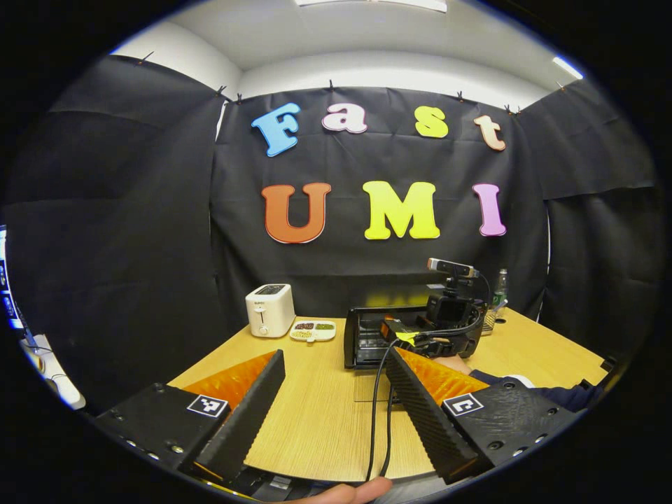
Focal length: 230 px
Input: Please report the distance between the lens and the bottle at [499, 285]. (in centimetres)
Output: About 65.2cm.
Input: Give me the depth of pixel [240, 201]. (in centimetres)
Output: About 91.1cm.
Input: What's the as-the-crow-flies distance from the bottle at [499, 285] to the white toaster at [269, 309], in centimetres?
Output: About 79.7cm.
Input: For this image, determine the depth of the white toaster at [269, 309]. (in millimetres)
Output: About 617mm.
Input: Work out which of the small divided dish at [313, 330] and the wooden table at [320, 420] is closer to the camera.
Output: The wooden table.
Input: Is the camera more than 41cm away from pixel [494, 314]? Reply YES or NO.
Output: YES.
